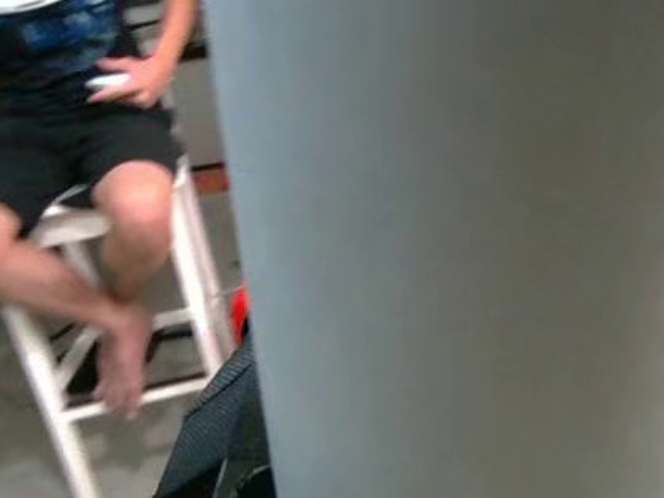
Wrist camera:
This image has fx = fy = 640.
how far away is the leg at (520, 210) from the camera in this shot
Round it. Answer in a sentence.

From the viewpoint of this photo, the leg at (520, 210) is 0.04 m away.

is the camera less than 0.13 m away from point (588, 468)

yep

